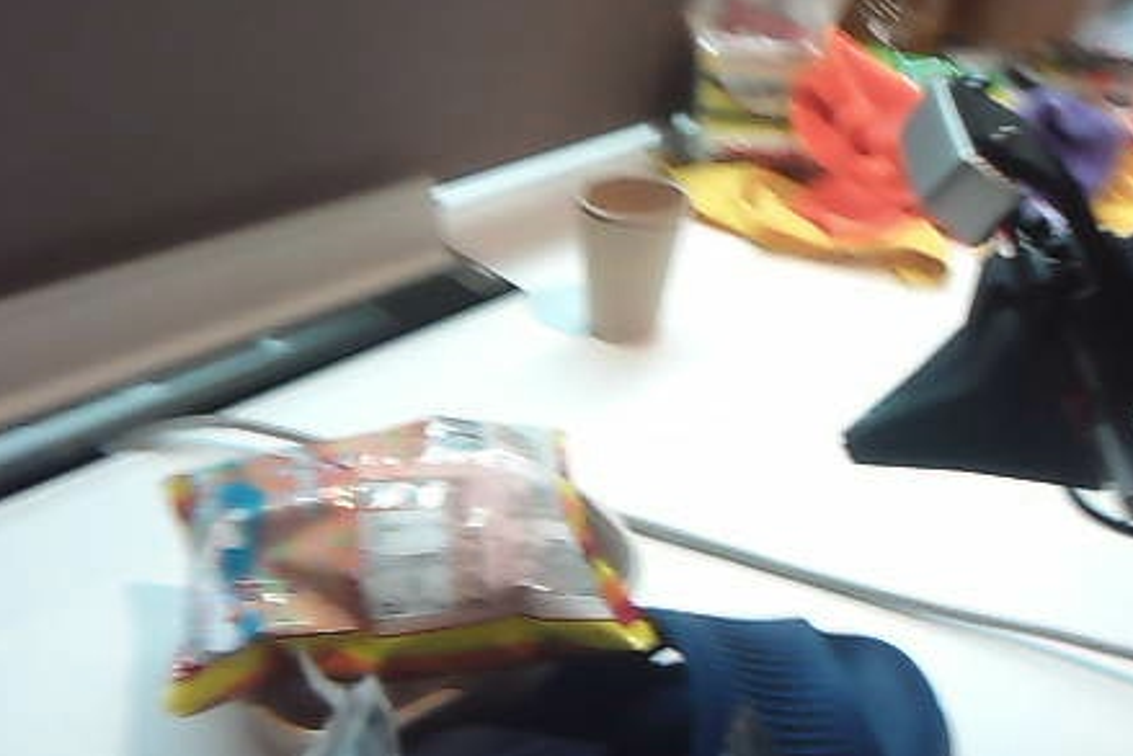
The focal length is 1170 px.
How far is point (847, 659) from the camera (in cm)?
52.7
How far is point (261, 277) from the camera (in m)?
0.776
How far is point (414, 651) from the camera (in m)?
0.446
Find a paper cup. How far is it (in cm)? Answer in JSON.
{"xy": [628, 212], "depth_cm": 78.8}
